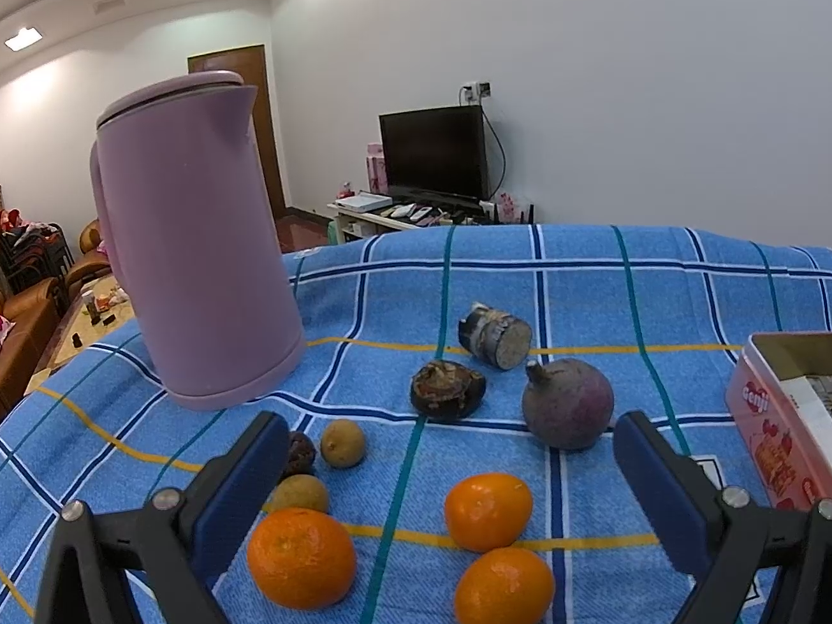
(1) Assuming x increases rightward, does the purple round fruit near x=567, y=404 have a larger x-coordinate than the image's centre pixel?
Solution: Yes.
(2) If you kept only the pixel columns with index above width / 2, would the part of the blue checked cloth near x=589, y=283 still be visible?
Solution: Yes.
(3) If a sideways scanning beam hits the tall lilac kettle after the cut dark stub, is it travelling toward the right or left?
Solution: Left.
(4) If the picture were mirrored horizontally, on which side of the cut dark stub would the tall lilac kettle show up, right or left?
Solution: Right.
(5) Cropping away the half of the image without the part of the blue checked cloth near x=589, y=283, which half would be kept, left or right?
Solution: Right.
